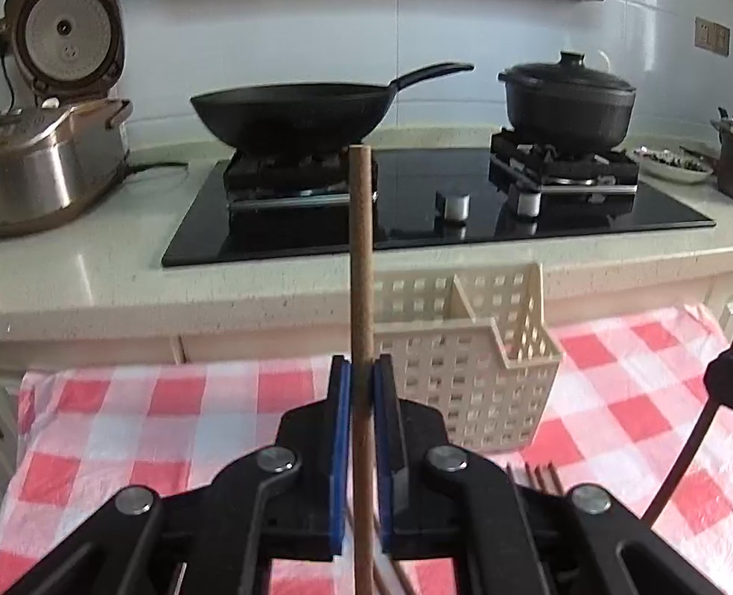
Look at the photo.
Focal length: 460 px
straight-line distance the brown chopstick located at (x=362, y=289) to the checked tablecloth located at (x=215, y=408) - 0.342 m.
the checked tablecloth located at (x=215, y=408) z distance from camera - 0.427 m.
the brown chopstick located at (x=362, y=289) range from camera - 0.139 m.
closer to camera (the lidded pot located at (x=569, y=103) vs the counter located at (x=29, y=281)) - The counter.
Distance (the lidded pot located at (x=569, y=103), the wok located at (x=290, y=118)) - 0.416 m.
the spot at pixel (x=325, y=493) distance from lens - 0.073 m.
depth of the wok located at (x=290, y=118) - 0.534 m.
